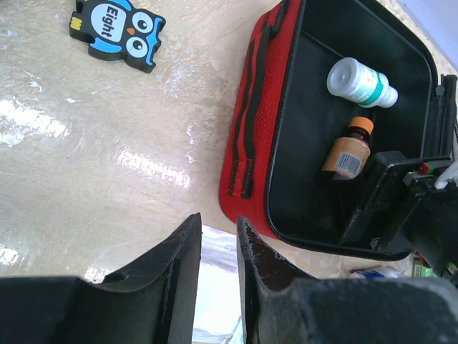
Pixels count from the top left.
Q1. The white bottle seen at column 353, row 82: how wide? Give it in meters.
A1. To grasp the white bottle seen at column 353, row 82, the gripper must open about 0.042 meters.

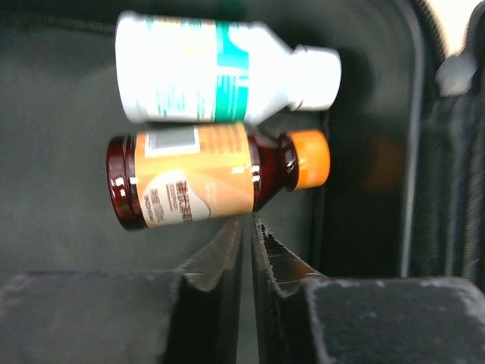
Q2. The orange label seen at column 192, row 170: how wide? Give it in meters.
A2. To grasp the orange label seen at column 192, row 170, the gripper must open about 0.046 meters.

